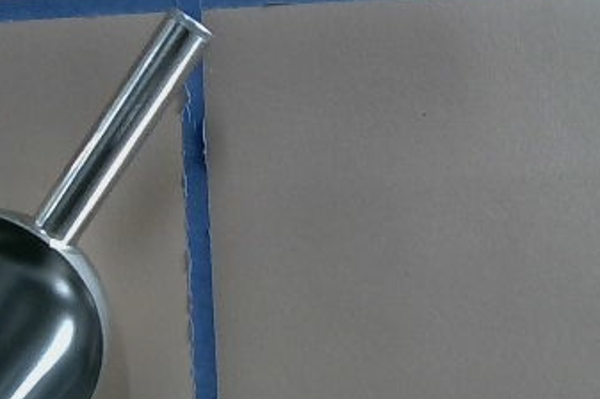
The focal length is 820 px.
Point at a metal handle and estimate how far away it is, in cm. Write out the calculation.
Pixel: (173, 50)
Edge pixels: (51, 236), (195, 19)
Size in the image = √((195 - 51)² + (236 - 19)²) = 260 px
Real size ≈ 9.4 cm
Distance from the camera = focal length · real size / size in the image = 820 · 9.4 / 260 = 29.6 cm
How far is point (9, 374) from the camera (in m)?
0.318
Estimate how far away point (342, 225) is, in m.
0.345
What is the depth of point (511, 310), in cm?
34.3
